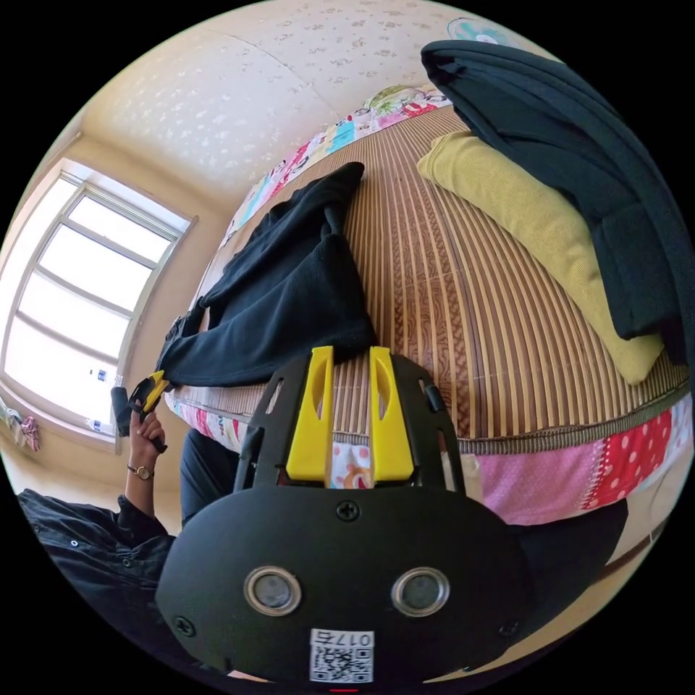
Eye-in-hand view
Now determine: pixel (399, 221) or pixel (285, 465), which is farther from the camera?
That would be pixel (399, 221).
Now determine: pixel (514, 423) or pixel (365, 420), which is farther from the camera?
That would be pixel (365, 420).
Now determine: pixel (506, 482) or pixel (174, 309), which is farther from the camera?
That would be pixel (174, 309).
What's the depth to pixel (420, 420), in mm?
Close to 74 mm.
So how far is pixel (399, 221) from pixel (506, 482), in mm?
Estimated: 312 mm.
Measure pixel (285, 465) to pixel (174, 309), straight line. [mm]
About 1783 mm, straight-line.
